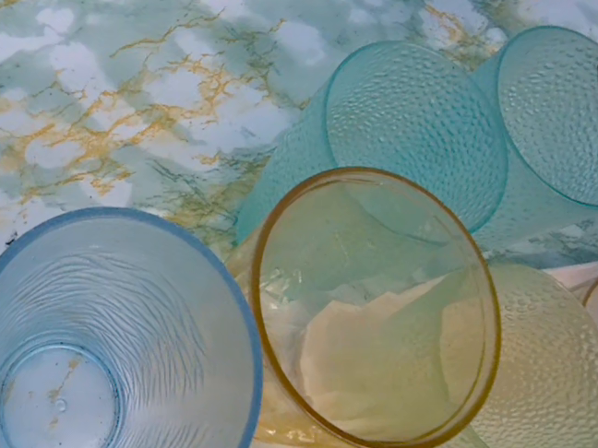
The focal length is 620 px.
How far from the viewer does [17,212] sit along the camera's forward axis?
292mm

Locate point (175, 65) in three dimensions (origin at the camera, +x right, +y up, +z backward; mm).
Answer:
(-74, 85, -363)

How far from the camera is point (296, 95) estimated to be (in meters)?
0.395

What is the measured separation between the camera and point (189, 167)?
347mm

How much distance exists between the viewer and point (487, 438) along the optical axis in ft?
0.825

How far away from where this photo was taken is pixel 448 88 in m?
0.283

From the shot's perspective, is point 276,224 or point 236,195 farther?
point 236,195

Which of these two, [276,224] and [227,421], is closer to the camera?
[227,421]

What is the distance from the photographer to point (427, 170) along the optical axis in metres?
0.269

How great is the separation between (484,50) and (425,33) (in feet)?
0.143

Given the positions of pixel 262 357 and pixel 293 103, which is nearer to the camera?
pixel 262 357

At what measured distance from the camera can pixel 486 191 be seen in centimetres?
27.2

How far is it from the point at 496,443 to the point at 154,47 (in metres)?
0.255

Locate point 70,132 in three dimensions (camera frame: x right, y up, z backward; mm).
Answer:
(-123, 47, -320)

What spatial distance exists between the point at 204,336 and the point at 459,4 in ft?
1.151

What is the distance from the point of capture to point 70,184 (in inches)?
12.20

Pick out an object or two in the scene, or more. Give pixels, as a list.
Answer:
- blue glass (110, 371)

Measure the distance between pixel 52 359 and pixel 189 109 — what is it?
0.156m
